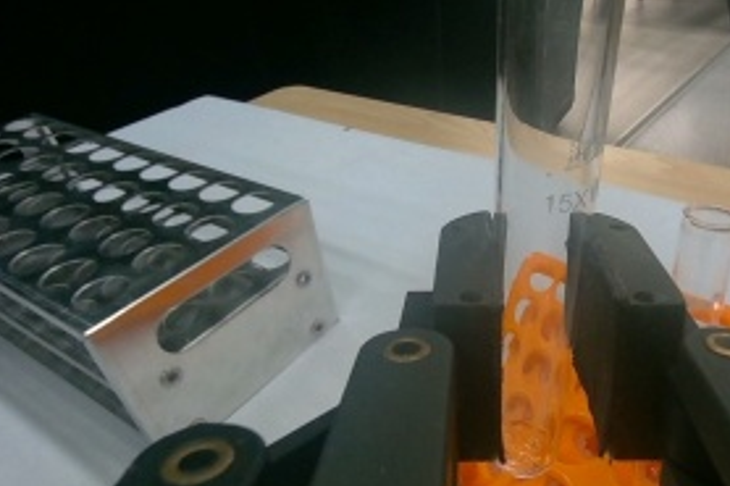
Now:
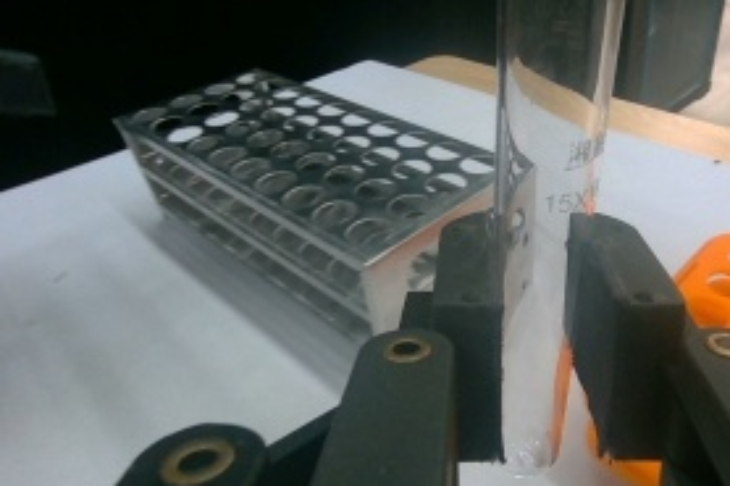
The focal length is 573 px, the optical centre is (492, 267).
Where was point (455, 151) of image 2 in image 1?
[234, 188]
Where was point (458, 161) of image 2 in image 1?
[232, 201]
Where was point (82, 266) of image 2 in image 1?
out of view
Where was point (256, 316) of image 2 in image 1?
[17, 399]
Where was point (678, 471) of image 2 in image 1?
on the gripper
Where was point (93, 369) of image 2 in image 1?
out of view
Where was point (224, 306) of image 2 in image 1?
out of view
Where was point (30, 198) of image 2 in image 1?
out of view
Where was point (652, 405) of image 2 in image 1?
on the gripper
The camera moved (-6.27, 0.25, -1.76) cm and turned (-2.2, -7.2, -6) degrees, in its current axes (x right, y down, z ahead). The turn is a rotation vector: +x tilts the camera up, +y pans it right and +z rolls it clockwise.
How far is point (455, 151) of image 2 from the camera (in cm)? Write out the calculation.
Same point in image 1: (234, 188)
Lens distortion: small
Without the rotation = (234, 188) rotated by (2.2, 7.2, 6) degrees = (325, 148)
Parallax in x = 325 − 455 = -130 px
Pixels from centre = 325 − 492 = -167 px
Depth = (focal length × move right − pixels from centre × move ahead) / parallax = (573 × (-6.27) − (-167) × (-1.76)) / (-130) = (-3592.71 − 293.92) / (-130) = -3886.63 / (-130) = 29.9 cm
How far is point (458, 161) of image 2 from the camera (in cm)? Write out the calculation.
Same point in image 1: (232, 201)
Lens distortion: small
Without the rotation = (232, 201) rotated by (2.2, 7.2, 6) degrees = (322, 160)
Parallax in x = 322 − 458 = -136 px
Pixels from centre = 322 − 492 = -170 px
Depth = (focal length × move right − pixels from centre × move ahead) / parallax = (573 × (-6.27) − (-170) × (-1.76)) / (-136) = (-3592.71 − 299.2) / (-136) = -3891.91 / (-136) = 28.6 cm
